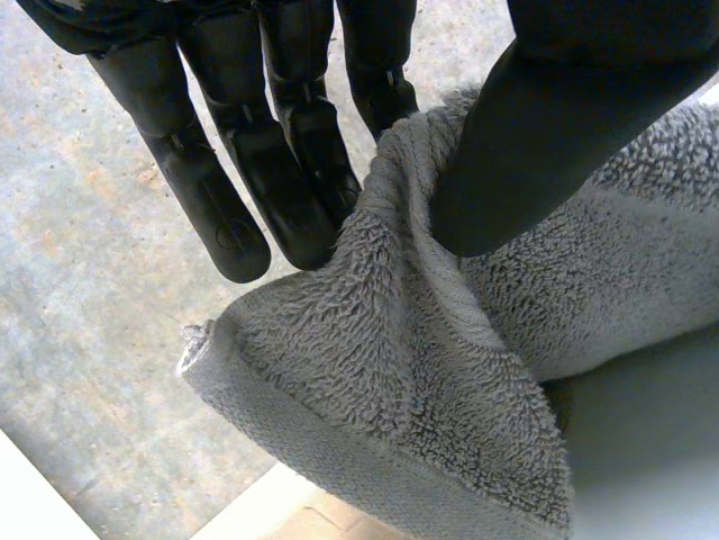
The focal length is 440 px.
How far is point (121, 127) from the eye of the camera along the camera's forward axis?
0.576 meters

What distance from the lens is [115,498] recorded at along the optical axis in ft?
1.820

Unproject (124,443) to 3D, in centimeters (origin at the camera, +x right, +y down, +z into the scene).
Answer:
(-30.3, 21.7, 56.0)

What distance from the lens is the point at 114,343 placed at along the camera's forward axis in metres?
0.562

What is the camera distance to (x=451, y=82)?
0.677m

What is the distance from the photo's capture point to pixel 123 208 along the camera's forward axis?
22.50 inches

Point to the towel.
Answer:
[427, 383]

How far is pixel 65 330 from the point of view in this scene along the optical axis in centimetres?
55.2

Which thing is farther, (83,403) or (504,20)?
(504,20)

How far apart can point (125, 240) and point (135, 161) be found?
0.105 m

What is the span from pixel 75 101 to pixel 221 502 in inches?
21.94

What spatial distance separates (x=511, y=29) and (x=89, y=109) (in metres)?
0.638

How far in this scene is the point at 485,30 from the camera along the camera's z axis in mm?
695

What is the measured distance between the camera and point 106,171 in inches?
22.41

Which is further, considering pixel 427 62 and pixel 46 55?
pixel 427 62

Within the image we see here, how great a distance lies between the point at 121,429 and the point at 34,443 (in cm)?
10.0

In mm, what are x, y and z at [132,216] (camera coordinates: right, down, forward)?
(-299, -75, 573)
